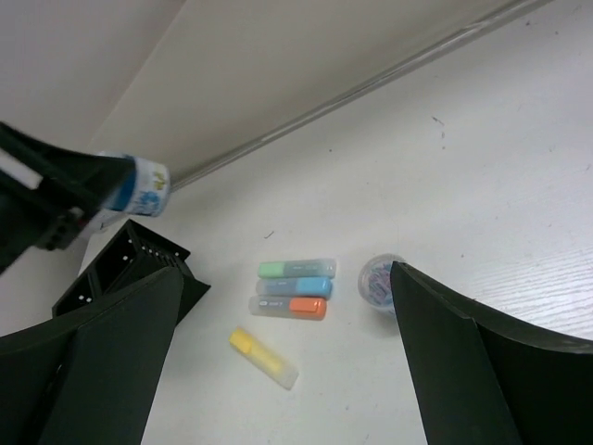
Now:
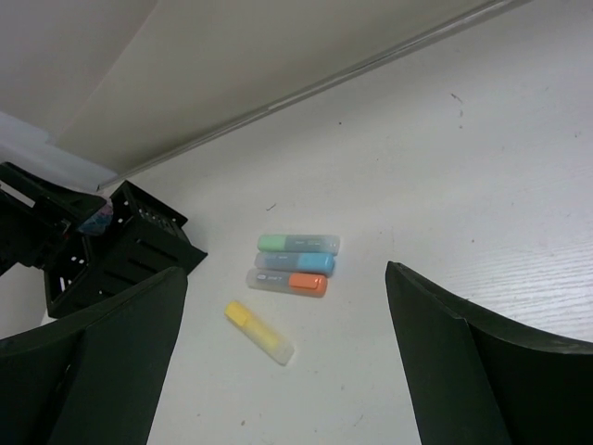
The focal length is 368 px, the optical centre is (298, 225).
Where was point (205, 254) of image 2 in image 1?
[208, 286]
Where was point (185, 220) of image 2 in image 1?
[188, 253]
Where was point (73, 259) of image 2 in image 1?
[81, 297]
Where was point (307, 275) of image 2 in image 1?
[306, 299]
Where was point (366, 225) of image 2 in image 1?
[360, 247]
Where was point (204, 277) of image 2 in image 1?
[208, 309]
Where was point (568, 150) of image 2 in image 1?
[544, 164]
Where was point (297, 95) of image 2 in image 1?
[289, 127]
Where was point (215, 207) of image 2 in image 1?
[215, 238]
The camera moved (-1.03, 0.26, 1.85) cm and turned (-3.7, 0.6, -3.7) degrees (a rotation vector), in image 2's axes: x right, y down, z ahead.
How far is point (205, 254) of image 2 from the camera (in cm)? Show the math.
Match in image 1: (208, 286)
Lens distortion: small
With the camera's turn undone = (208, 286) rotated by (3.7, -0.6, 3.7) degrees = (202, 256)
Disparity in x = 202 − 205 = -3 px, too small to triangulate
Depth ≈ 56.8 cm
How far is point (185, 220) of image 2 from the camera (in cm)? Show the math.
Match in image 1: (188, 253)
Lens distortion: small
With the camera's turn undone = (188, 253) rotated by (3.7, -0.6, 3.7) degrees = (183, 222)
Disparity in x = 183 − 185 = -2 px, too small to triangulate
Depth ≈ 63.6 cm
